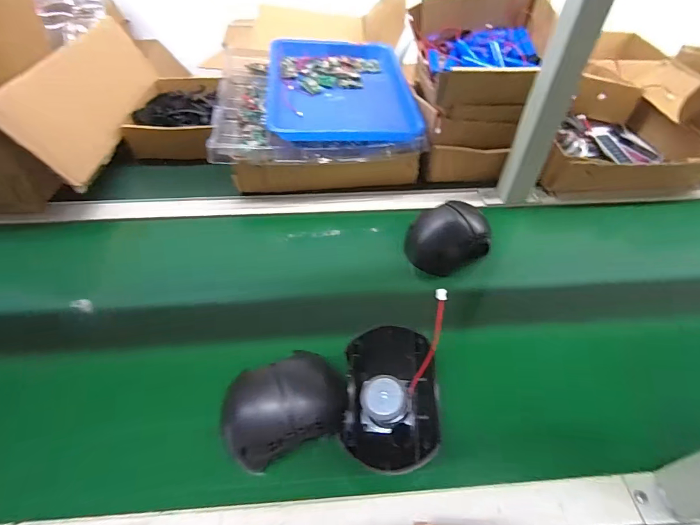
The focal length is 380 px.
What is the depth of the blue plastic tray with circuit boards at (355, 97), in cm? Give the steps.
Endpoints: (264, 117), (424, 119)
Physical size ≈ 28.9 cm
Size in pixels = √((424 − 264)² + (119 − 117)²) = 160 px
Distance from the camera = focal length × physical size / size in pixels = 380 × 28.9 / 160 = 68.6 cm
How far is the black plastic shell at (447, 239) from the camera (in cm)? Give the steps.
Endpoints: (404, 239), (491, 238)
Physical size ≈ 12.3 cm
Size in pixels = √((491 − 404)² + (239 − 238)²) = 87 px
Distance from the camera = focal length × physical size / size in pixels = 380 × 12.3 / 87 = 53.7 cm
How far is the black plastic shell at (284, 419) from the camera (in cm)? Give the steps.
Endpoints: (222, 437), (342, 375)
Physical size ≈ 13.2 cm
Size in pixels = √((342 − 222)² + (437 − 375)²) = 135 px
Distance from the camera = focal length × physical size / size in pixels = 380 × 13.2 / 135 = 37.2 cm
